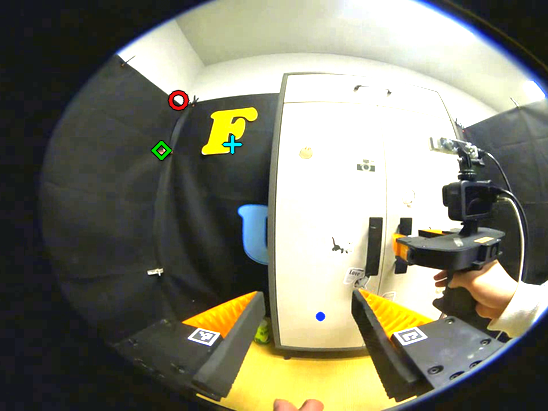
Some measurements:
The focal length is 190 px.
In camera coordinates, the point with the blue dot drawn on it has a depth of 0.40 m.
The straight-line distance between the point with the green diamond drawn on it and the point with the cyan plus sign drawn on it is 0.42 m.
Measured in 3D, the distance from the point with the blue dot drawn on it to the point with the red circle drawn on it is 1.55 m.
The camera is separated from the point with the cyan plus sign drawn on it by 0.89 m.
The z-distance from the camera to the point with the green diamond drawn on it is 0.84 m.
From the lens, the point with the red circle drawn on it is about 0.98 m away.
